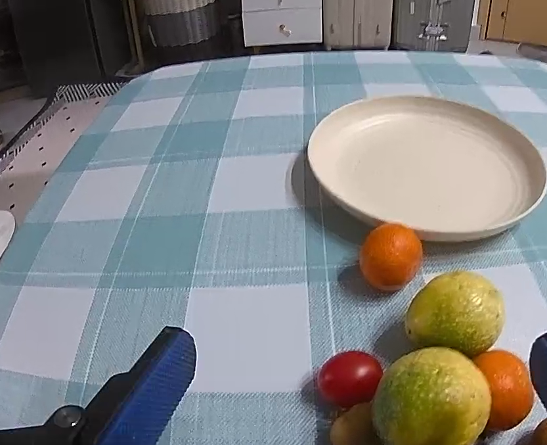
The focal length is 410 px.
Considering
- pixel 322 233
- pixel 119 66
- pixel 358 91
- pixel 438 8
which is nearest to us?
pixel 322 233

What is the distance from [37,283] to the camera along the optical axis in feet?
1.073

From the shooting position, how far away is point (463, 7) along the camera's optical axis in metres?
1.673

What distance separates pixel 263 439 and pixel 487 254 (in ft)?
0.730

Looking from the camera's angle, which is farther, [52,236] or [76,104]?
[76,104]

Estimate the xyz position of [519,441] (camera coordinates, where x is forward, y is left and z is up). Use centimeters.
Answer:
(18.2, -13.8, -13.4)

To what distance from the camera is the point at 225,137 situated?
469 millimetres

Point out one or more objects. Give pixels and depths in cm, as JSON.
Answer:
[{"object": "orange", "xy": [390, 256], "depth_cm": 25.8}, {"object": "cream plate", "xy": [426, 165], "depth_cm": 38.0}]

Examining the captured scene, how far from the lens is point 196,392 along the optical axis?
0.798 ft

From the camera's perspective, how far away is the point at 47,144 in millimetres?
1708

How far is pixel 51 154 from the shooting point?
162.0 cm

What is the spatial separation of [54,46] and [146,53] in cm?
59.2

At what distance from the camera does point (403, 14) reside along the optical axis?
1.766 metres

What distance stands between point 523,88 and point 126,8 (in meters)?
2.078

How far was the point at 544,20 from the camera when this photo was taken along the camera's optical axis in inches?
80.97

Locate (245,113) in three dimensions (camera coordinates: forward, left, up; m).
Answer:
(0.507, 0.039, 0.138)

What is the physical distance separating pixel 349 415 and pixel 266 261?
0.149m
